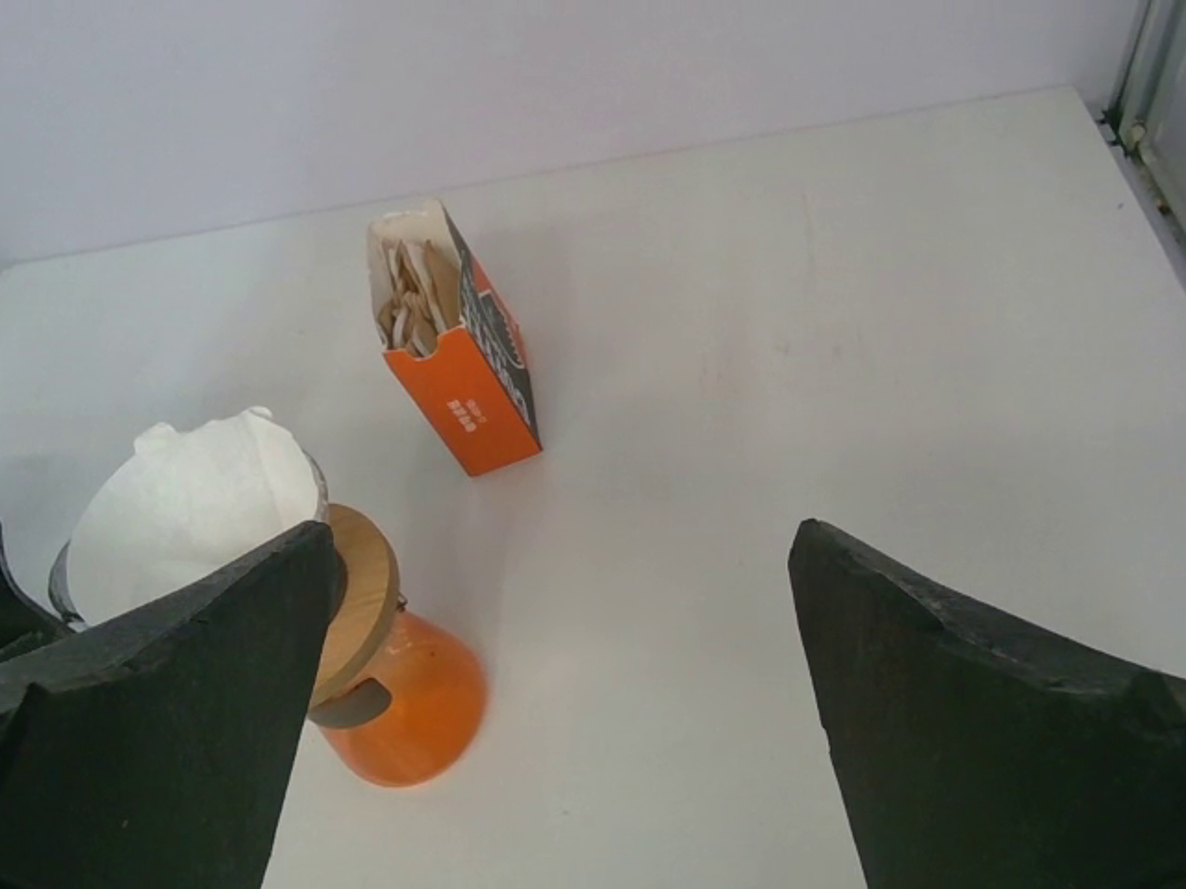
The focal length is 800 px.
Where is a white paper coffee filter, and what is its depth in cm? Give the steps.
Position in the image: (219, 486)
Edges: (67, 555), (297, 443)
Size in pixels = √((297 - 67)² + (555 - 443)²) = 256 px
True size ≈ 9.6 cm
Distance = focal length · true size / size in pixels = 800 · 9.6 / 256 = 30.0 cm
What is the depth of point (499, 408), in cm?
50.1
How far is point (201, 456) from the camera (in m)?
0.317
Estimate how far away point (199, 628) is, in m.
0.093
